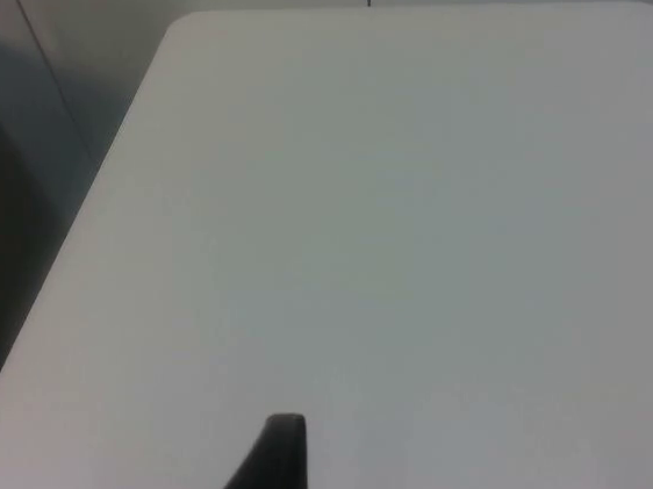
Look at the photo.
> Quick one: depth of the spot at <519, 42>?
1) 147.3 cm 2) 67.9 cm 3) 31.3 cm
2
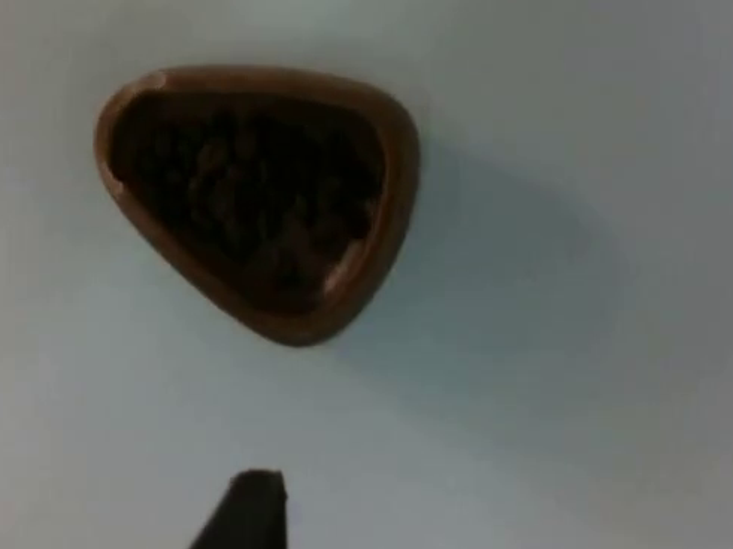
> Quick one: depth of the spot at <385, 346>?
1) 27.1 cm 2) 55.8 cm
1
